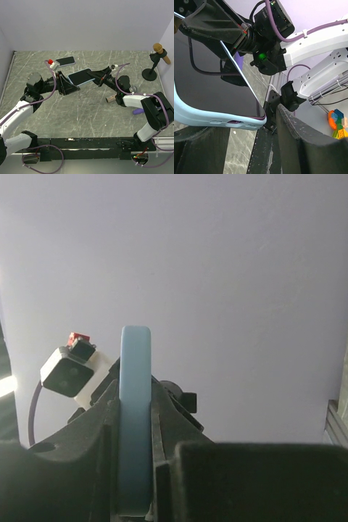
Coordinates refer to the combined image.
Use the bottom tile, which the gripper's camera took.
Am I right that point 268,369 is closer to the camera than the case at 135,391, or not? No.
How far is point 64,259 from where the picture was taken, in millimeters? 770 millimeters.
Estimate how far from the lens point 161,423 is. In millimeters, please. 90 millimeters.
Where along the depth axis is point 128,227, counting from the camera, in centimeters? 72 centimeters.
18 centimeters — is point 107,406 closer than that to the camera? Yes.
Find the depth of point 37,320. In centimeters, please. 83 centimeters.
